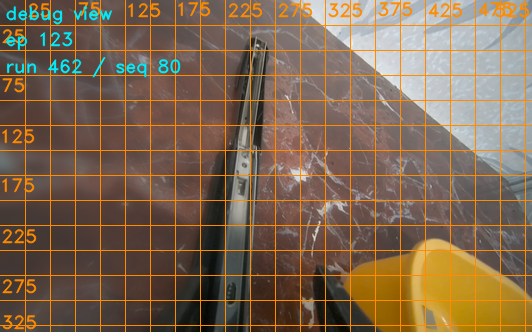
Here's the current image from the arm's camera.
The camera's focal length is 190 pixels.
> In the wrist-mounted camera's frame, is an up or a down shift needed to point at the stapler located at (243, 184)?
up
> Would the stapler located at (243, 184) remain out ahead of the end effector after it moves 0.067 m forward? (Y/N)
N
